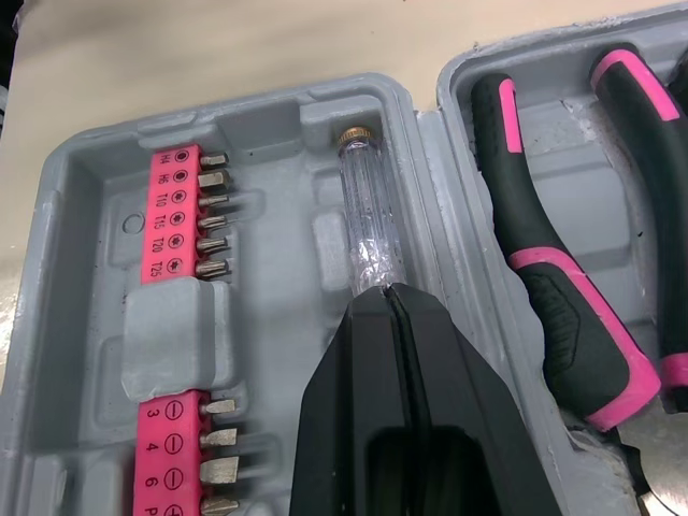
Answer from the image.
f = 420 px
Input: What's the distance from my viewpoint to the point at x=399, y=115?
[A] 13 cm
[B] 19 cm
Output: A
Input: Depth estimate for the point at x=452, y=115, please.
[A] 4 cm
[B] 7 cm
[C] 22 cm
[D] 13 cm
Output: D
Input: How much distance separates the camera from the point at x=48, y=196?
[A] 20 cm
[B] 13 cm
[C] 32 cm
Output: B
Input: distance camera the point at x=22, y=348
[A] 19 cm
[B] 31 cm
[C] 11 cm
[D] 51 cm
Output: C
